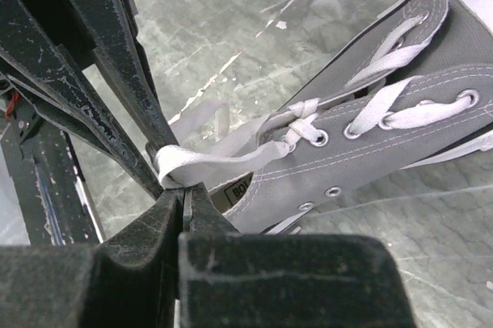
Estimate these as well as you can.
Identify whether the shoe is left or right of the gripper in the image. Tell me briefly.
right
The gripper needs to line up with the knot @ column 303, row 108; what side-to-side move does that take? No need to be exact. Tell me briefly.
Something like 6 centimetres to the right.
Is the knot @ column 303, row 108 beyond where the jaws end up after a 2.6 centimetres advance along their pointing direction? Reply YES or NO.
YES
